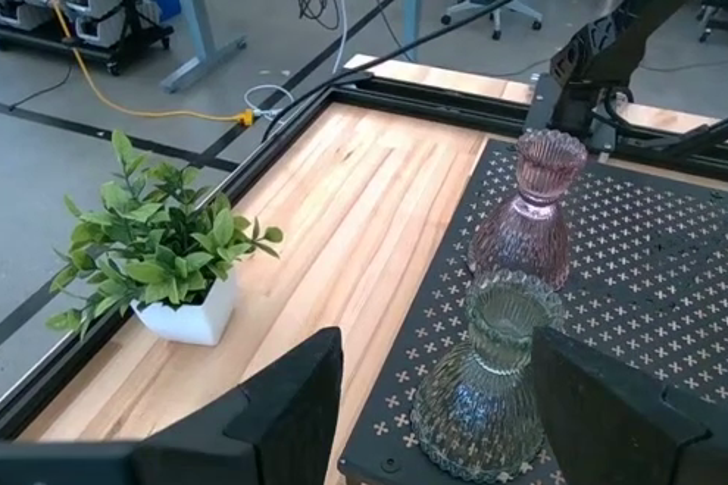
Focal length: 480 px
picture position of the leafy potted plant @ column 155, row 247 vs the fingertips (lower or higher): higher
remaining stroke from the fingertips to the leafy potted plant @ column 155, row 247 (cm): 23.2
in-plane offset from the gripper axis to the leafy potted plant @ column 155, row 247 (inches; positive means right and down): [-7.4, 1.9]
